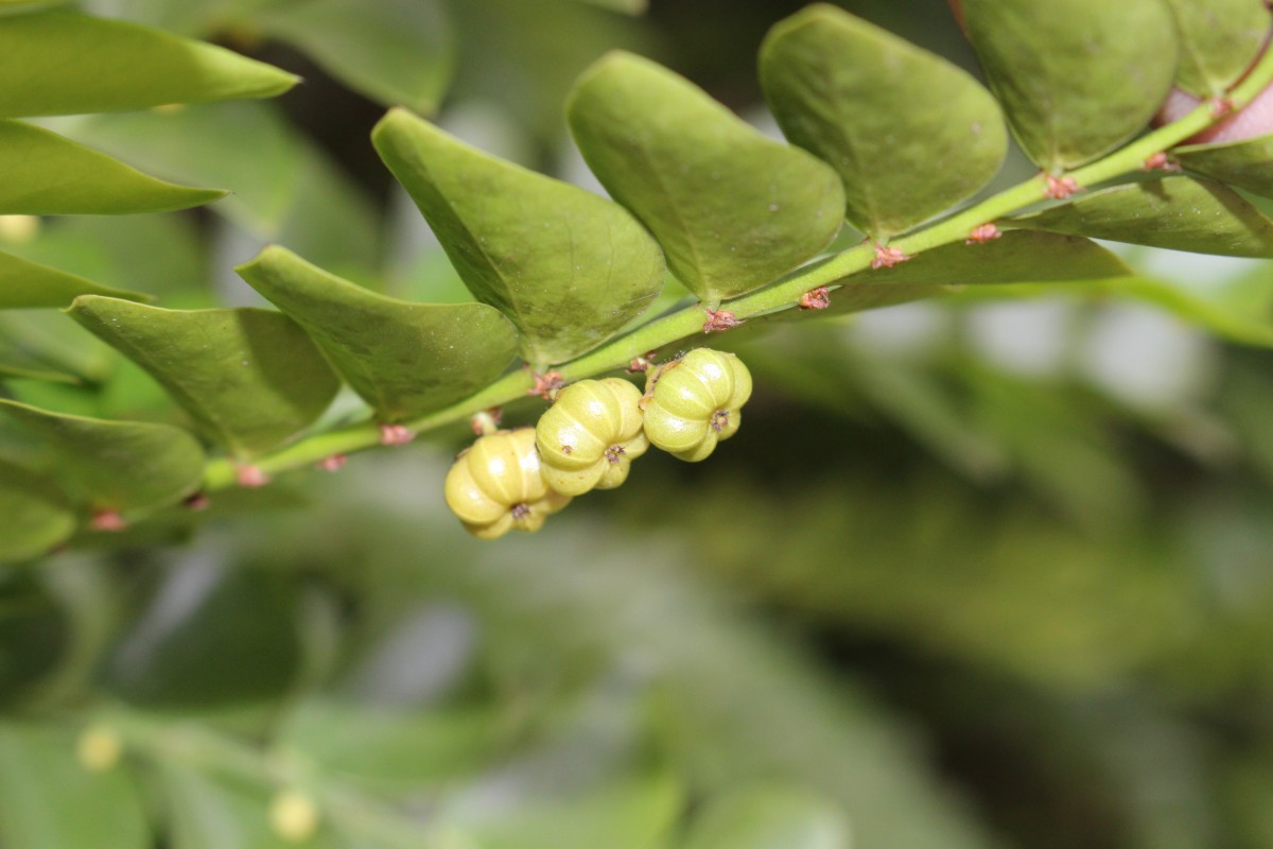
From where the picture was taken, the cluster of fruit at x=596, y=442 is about 119 millimetres away.
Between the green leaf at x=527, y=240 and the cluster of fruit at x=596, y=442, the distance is 15 millimetres.
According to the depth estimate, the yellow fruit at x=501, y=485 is 124 millimetres from the camera.
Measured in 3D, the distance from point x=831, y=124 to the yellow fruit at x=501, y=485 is 35 millimetres.
